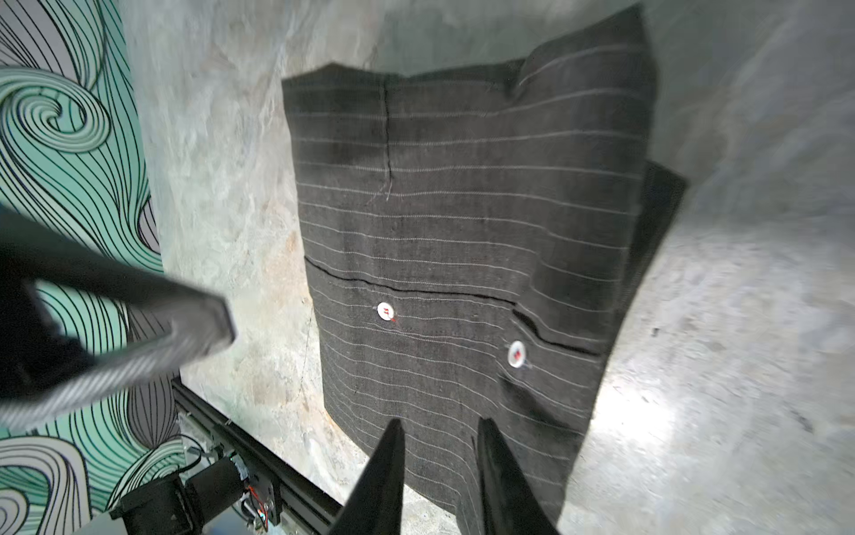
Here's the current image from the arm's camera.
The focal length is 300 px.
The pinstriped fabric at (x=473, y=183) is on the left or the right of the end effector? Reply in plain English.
To bring the tool in line with the pinstriped fabric at (x=473, y=183), nudge it right.
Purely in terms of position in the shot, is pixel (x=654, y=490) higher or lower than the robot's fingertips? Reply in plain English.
In the shot, pixel (x=654, y=490) appears lower than the robot's fingertips.
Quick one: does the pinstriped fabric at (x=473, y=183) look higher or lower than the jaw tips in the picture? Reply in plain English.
The pinstriped fabric at (x=473, y=183) is higher in the picture.
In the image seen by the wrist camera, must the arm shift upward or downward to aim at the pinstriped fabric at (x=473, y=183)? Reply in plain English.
Going by the hand-eye camera, the hand must shift toward the pinstriped fabric at (x=473, y=183) up.
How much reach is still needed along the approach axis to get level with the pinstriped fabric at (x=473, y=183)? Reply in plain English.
The along-axis distance from the fingertips to the pinstriped fabric at (x=473, y=183) works out to 8.6 centimetres.
